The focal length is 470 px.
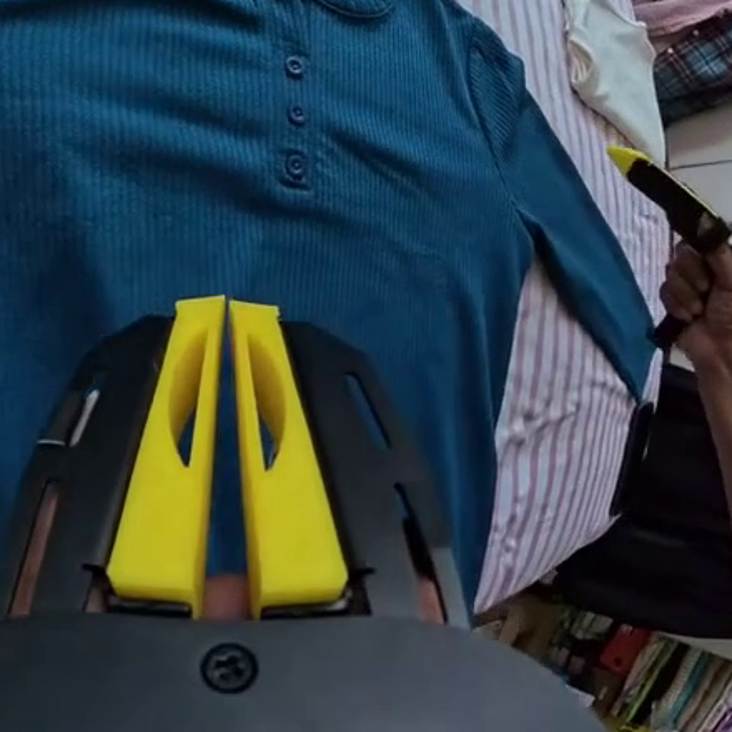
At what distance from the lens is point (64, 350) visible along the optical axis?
0.900 ft

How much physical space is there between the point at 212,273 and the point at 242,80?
0.551 ft

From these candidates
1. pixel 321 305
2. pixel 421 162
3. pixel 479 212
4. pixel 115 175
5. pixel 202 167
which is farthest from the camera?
pixel 479 212

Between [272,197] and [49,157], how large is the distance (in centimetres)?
18.0

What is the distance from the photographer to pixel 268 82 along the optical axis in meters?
0.349

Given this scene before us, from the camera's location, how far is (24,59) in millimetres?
213

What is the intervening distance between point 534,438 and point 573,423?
11.9 cm

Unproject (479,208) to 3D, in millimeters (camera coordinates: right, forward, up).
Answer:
(141, 538, 178)

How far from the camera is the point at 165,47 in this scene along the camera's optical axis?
0.283 metres

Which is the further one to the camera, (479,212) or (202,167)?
(479,212)

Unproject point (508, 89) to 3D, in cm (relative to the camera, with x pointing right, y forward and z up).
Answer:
(20.7, 54.6, 34.2)

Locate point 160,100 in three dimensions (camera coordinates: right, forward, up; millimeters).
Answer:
(-143, 288, 199)

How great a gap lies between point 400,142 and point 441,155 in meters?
0.063

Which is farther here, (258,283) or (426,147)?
(426,147)

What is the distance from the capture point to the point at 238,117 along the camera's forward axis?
1.096 ft

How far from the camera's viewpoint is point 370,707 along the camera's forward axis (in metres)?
0.051

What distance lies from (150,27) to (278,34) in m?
0.121

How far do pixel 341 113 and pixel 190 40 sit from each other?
0.157 m

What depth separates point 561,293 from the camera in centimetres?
70.0

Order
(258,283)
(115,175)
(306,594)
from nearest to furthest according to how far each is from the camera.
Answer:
(306,594) → (115,175) → (258,283)

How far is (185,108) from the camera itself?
30.2 centimetres

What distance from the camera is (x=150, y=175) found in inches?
11.52

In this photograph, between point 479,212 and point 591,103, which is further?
point 591,103
